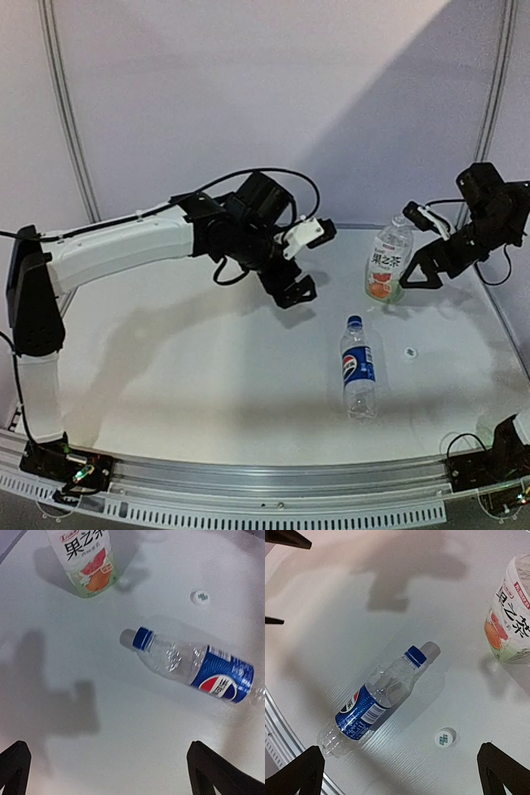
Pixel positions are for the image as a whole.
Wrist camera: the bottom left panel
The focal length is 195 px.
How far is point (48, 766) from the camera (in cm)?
26.4
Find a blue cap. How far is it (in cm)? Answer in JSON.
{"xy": [143, 637], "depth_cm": 25.5}
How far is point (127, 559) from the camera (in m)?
0.35
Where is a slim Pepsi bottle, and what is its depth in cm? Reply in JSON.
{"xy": [201, 672], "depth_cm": 22.3}
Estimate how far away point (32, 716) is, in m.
0.29
